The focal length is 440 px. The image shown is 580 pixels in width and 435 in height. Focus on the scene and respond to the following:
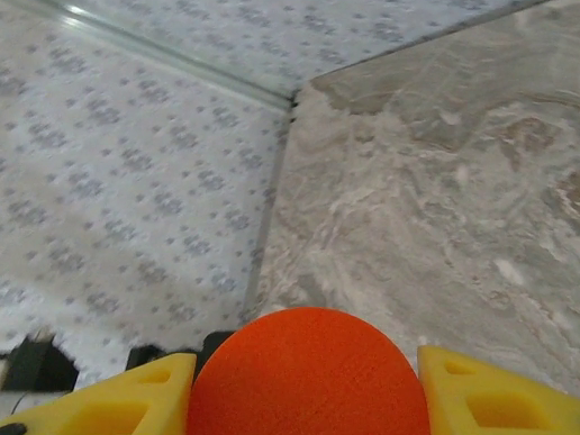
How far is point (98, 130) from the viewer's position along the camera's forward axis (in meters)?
0.679

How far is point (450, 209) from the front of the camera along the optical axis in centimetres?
44.5

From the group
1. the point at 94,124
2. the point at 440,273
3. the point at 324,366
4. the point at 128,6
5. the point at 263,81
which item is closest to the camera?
the point at 324,366

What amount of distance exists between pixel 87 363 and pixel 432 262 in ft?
1.796

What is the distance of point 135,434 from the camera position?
0.062m

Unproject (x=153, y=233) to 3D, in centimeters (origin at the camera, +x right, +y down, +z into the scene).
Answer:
(-22.5, 2.6, 73.0)

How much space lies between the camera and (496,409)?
7.0cm

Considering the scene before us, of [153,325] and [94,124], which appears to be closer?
[94,124]

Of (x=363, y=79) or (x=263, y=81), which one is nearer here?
(x=363, y=79)

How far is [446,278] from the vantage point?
16.96 inches

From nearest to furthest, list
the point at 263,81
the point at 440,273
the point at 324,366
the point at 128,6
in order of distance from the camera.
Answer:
the point at 324,366 < the point at 440,273 < the point at 128,6 < the point at 263,81

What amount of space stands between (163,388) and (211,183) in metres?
0.717

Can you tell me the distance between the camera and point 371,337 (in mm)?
89

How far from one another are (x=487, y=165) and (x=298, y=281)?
324 mm

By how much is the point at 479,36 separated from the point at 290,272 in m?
0.402

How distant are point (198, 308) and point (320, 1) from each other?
0.531m

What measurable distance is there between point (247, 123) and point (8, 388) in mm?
726

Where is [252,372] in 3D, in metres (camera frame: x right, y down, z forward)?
(-0.007, 0.030, 0.087)

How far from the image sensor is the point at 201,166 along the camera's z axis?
0.767 meters

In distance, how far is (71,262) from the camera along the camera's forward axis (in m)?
0.669

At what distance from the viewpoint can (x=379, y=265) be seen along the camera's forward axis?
1.683 feet

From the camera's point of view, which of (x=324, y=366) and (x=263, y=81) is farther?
(x=263, y=81)

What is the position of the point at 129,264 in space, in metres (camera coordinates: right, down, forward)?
(-0.258, 0.076, 0.713)
